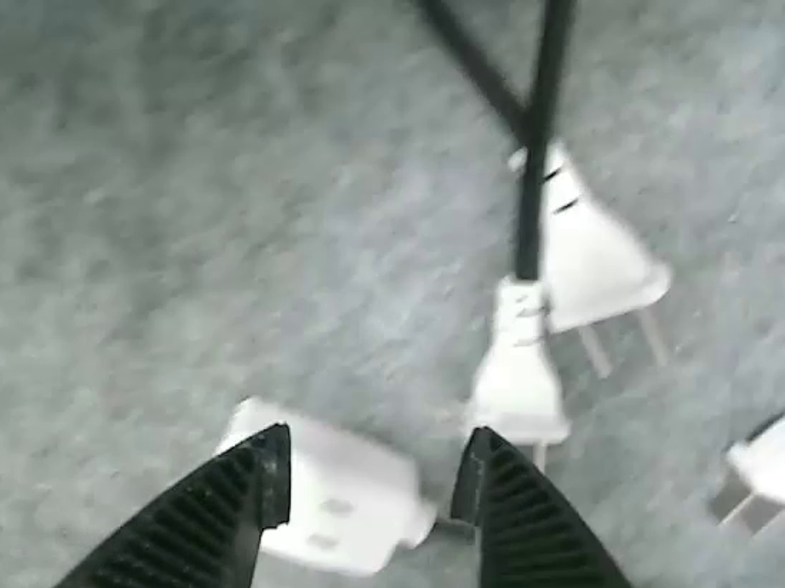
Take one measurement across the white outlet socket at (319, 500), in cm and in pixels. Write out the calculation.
Actual span ~ 3.9 cm
Endpoints: (296, 561), (347, 431)
Span in pixels = sqrt((347 - 296)**2 + (561 - 431)**2) = 140 px
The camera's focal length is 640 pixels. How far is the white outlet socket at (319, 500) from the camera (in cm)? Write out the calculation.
Distance from the camera = focal length * actual span / span in pixels = 640 * 3.9 / 140 = 17.8 cm
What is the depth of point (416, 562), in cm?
19.2
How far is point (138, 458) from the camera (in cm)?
17.8
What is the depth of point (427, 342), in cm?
16.0
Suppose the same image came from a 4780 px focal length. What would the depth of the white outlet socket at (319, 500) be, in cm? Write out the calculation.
Distance from the camera = focal length * actual span / span in pixels = 4780 * 3.9 / 140 = 133.2 cm
